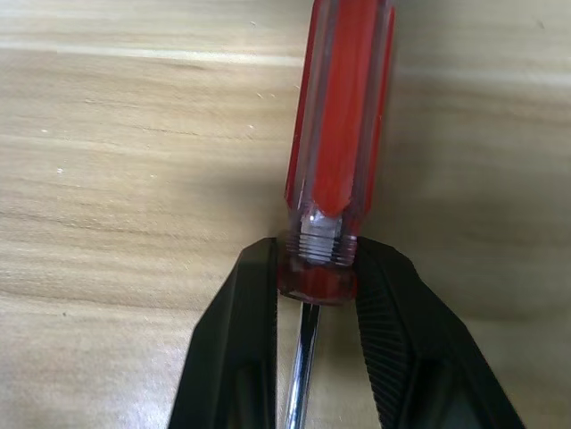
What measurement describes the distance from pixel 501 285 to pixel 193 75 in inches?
4.53

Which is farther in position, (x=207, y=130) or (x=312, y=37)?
(x=207, y=130)

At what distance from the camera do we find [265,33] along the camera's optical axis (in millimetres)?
117

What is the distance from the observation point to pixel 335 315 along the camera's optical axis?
0.097 m

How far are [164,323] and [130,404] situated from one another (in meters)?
0.025

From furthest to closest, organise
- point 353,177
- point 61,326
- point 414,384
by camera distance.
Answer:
point 61,326 > point 353,177 > point 414,384

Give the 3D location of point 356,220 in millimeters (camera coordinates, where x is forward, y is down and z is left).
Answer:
(86, 1, -17)

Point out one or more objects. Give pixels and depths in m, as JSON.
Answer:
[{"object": "screwdriver", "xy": [338, 134], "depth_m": 0.082}]

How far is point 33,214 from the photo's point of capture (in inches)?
4.35

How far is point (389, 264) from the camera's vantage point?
77 millimetres

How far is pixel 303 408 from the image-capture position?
0.092 meters

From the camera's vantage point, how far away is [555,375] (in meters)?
0.098

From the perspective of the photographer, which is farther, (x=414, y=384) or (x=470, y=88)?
(x=470, y=88)

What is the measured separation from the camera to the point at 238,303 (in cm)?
6.9

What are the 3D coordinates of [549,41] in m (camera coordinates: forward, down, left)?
(0.110, -0.056, -0.084)

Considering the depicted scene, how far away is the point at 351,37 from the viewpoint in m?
0.083

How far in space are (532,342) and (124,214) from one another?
0.126 metres

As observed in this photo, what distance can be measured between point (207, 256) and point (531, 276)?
0.315ft
